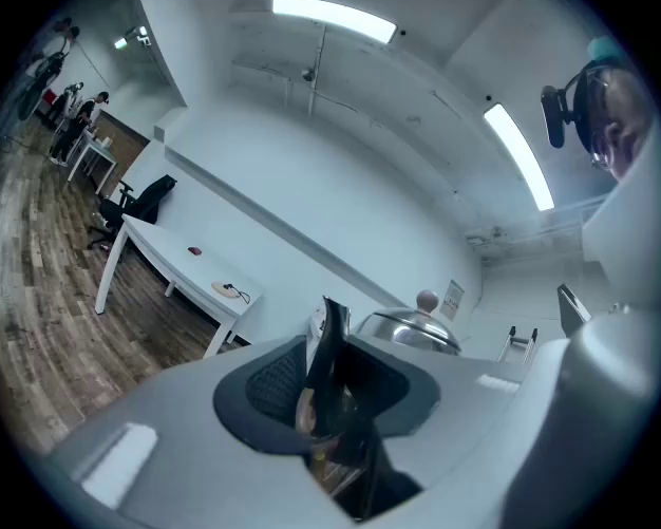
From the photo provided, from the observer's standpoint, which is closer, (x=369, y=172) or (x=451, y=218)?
(x=369, y=172)

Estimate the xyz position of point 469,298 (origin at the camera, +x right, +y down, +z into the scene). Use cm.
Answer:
(239.8, 59.7, 222.3)

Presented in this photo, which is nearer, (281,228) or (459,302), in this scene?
(281,228)

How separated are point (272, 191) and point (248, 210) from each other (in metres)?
0.379

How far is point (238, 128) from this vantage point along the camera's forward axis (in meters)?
1.570

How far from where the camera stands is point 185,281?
2.069ft

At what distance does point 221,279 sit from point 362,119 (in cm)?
241.6

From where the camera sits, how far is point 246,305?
84.4 centimetres

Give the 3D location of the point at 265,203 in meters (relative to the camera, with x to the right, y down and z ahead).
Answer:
(-0.716, -0.676, 1.615)

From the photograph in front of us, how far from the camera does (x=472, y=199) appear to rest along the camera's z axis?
1751 mm

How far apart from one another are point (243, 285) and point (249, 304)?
385 mm

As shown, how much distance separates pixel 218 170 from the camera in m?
1.505

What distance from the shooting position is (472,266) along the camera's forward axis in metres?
2.286

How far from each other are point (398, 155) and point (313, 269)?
1.949m

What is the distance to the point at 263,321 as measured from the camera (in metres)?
1.683

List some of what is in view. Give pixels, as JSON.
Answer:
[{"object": "lid", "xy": [411, 328]}]

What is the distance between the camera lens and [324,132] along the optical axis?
72.02 inches

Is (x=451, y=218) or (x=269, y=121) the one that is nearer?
(x=269, y=121)
